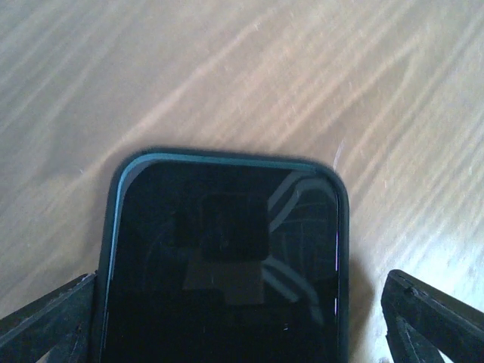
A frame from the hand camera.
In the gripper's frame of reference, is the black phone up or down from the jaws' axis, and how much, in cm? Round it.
In the wrist view, the vertical jog that puts the tool tip in line with the black phone is 1 cm up.

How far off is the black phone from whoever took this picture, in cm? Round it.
The distance from the camera to the black phone is 9 cm.

